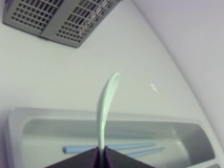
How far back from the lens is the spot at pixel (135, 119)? 0.266 meters
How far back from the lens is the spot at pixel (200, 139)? 0.386 meters
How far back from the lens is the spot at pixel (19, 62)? 0.263 meters
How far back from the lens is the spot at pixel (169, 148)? 0.372 meters
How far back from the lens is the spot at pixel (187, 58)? 0.748 meters
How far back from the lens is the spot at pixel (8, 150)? 0.157 meters
